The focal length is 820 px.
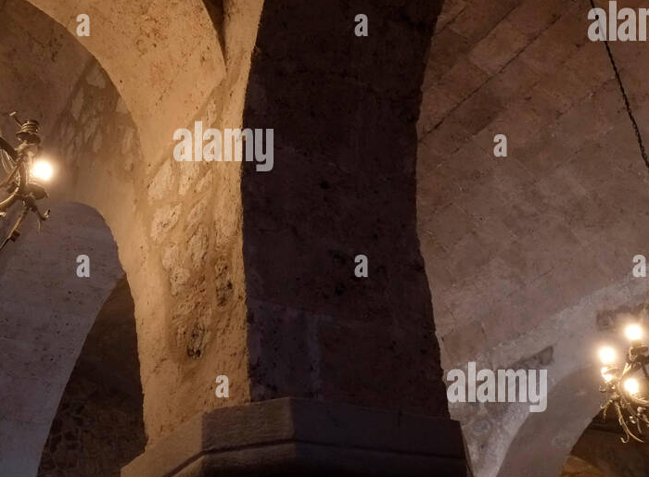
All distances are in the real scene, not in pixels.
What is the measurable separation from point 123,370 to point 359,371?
8.60 m

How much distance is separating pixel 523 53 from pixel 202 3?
10.2 ft

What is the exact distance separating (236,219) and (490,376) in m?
5.08

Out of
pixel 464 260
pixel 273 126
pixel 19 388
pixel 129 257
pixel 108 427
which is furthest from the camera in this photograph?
pixel 108 427

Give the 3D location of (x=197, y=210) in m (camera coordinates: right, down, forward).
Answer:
(-0.42, -0.09, 2.67)

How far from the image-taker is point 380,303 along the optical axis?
232 cm

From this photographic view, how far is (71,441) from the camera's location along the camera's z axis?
10122mm

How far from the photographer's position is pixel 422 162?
20.3ft

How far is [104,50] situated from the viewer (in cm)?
325

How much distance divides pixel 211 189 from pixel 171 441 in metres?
0.79

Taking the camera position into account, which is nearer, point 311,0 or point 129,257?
point 311,0

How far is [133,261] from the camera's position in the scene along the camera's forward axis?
3.33 metres

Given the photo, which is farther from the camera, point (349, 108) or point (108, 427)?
point (108, 427)

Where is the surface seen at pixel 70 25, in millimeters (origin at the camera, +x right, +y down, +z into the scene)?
(-1052, -887, 3280)

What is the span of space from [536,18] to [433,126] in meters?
1.09

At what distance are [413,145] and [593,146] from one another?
358cm

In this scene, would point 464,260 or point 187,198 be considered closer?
point 187,198

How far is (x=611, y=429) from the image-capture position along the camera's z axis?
1066 centimetres

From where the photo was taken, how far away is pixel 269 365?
2.09 metres

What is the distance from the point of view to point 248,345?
6.90 ft

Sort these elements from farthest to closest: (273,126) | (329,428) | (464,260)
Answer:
(464,260), (273,126), (329,428)

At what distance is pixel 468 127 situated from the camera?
5889mm

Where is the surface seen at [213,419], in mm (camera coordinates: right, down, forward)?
(-273, 442, 2021)
